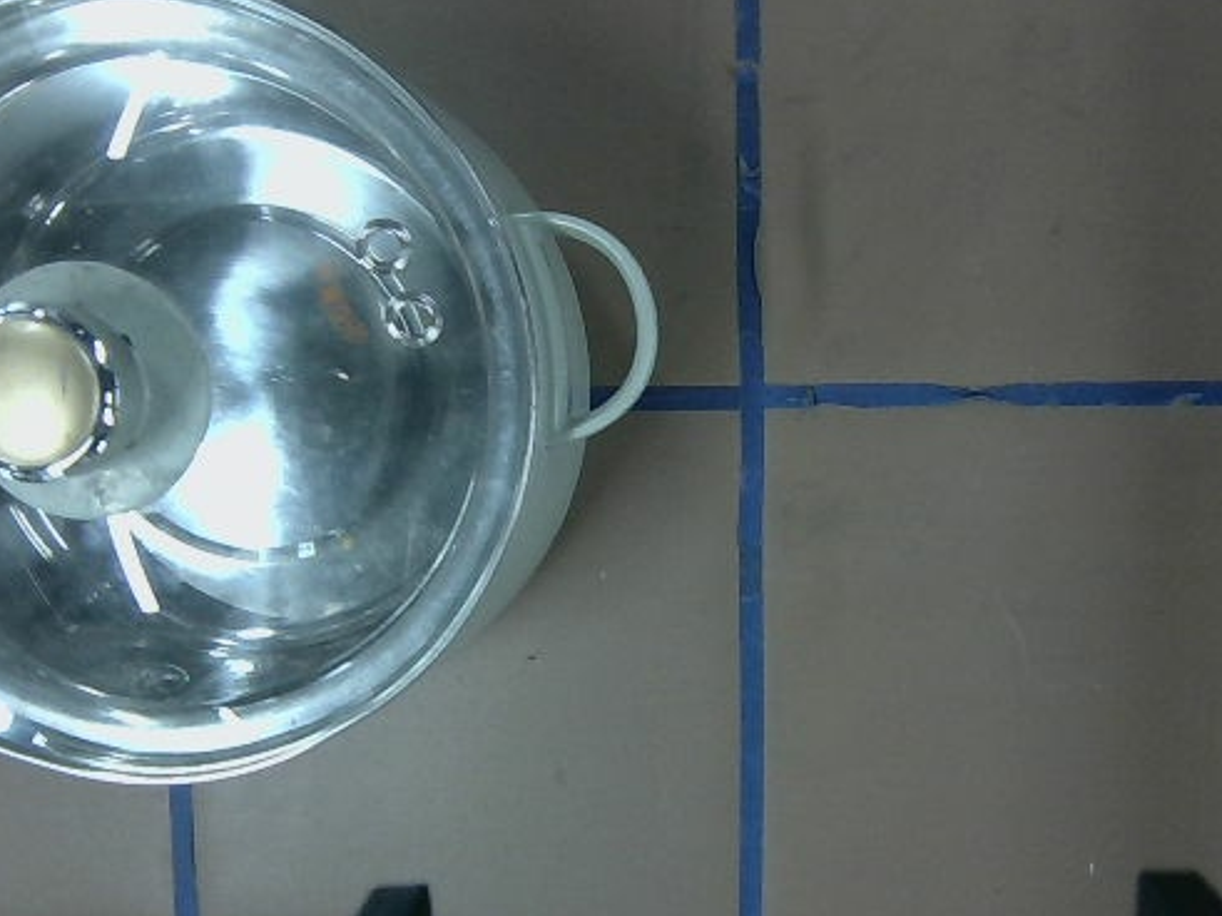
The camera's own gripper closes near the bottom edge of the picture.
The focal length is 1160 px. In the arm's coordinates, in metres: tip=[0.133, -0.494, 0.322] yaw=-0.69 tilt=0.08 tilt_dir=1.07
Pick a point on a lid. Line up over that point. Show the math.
Lid: pixel (324, 499)
Where the gripper would land: (736, 601)
Offset right in the picture ≈ -0.149 m
Offset up in the picture ≈ 0.048 m
Picture right, in the arm's axes = (cos(yaw), sin(yaw)) = (cos(-0.69), sin(-0.69)) = (0.771, -0.637)
Picture up, in the arm's axes = (-sin(yaw), cos(yaw)) = (0.637, 0.771)
Move = offset right * picture right + offset up * picture up = -0.149 * (0.771, -0.637) + 0.048 * (0.637, 0.771) = (-0.084, 0.132) m
New position = tip + move = (0.133, -0.494) + (-0.084, 0.132) = (0.049, -0.362) m
Distance to move = sqrt((-0.084)^2 + 0.132^2) = 0.156 m
Lined up already (within 0.02 m)? 0.156 >= 0.02, so no
